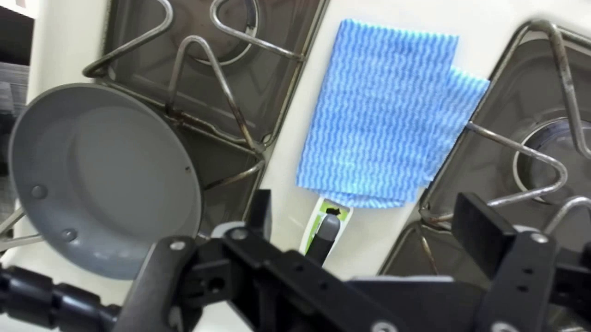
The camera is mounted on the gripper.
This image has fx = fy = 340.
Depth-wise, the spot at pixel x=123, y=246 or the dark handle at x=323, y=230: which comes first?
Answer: the dark handle at x=323, y=230
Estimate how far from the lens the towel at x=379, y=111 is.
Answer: approximately 34.2 cm
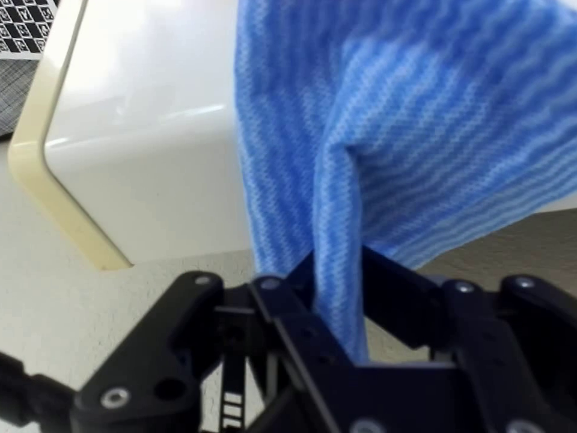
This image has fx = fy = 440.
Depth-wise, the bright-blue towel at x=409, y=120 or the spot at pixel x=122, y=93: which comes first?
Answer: the bright-blue towel at x=409, y=120
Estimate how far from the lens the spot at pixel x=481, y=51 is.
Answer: approximately 13.9 cm
